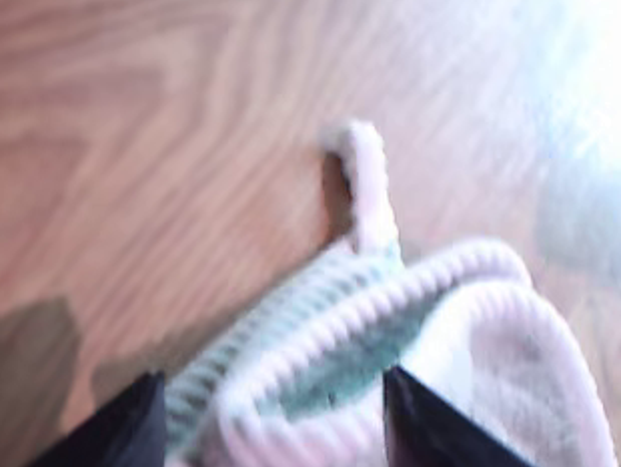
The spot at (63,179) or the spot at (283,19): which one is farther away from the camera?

spot at (283,19)

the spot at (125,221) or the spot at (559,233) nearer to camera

spot at (125,221)

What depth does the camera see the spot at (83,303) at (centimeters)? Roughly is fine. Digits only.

20

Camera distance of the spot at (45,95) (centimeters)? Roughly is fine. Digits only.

20

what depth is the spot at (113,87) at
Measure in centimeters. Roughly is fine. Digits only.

22

